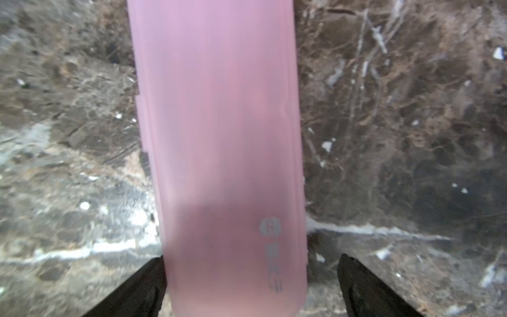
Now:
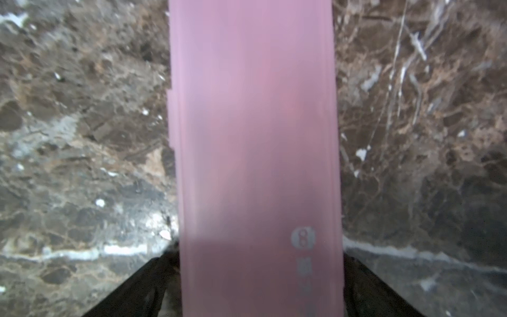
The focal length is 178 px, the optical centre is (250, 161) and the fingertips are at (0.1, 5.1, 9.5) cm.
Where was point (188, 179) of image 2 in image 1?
[164, 181]
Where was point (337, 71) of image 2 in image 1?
[301, 69]
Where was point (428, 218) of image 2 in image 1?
[384, 199]
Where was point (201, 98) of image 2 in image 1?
[169, 102]
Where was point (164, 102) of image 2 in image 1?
[135, 106]
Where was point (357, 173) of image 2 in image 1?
[323, 164]
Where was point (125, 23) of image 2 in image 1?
[86, 23]
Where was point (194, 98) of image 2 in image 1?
[162, 103]
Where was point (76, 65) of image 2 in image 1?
[40, 69]
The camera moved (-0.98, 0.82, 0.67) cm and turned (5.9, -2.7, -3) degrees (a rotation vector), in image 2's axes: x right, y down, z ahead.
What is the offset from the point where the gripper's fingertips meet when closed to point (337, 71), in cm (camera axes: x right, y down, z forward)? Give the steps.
Same point in image 1: (301, 69)
Lens distortion: small
With the camera's turn undone = (301, 69) rotated by (-5.9, 2.7, 3) degrees = (312, 93)
Parallax in x = 312 − 337 = -25 px
Pixels from centre = 312 − 250 = 62 px
Depth = (focal length × move right − pixels from centre × move ahead) / parallax = (178 × (-0.98) − 62 × 0.67) / (-25) = (-174.44 − 41.54) / (-25) = -215.98 / (-25) = 8.6 cm
Right of the camera ≈ 4.2 cm
Down from the camera ≈ -4.1 cm
From the fingertips = (right, down, depth) − fingertips = (4.2, -4.1, 8.6) − (0.1, 5.1, 9.5) = (4.1, -9.2, -0.9) cm
Between the fingers? no
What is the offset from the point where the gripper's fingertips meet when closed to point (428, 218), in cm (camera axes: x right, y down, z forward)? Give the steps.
Same point in image 1: (384, 199)
Lens distortion: small
With the camera's turn undone = (384, 199) rotated by (-5.9, 2.7, 3) degrees = (399, 228)
Parallax in x = 399 − 428 = -29 px
Pixels from centre = 399 − 250 = 149 px
Depth = (focal length × move right − pixels from centre × move ahead) / parallax = (178 × (-0.98) − 149 × 0.67) / (-29) = (-174.44 − 99.83) / (-29) = -274.27 / (-29) = 9.5 cm
Right of the camera ≈ 9.6 cm
Down from the camera ≈ 2.8 cm
From the fingertips = (right, down, depth) − fingertips = (9.6, 2.8, 9.5) − (0.1, 5.1, 9.5) = (9.5, -2.3, 0.0) cm
Between the fingers? no
